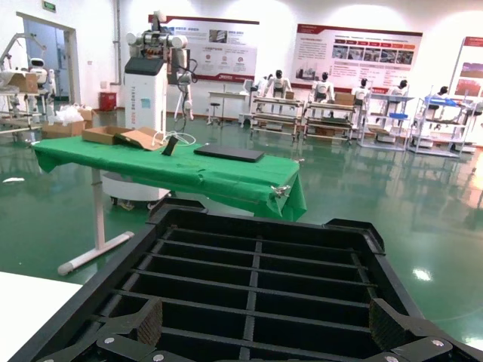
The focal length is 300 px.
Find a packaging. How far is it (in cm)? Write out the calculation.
Location: (26, 81)
Edges: (23, 73), (23, 92)
Span in the image = 92 - 73 = 19 px
Actual span ≈ 27.0 cm
Depth = focal length × actual span / span in the image = 300 × 27.0 / 19 = 426.3 cm
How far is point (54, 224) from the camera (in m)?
2.137
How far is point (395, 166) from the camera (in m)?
5.420
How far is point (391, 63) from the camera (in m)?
8.015
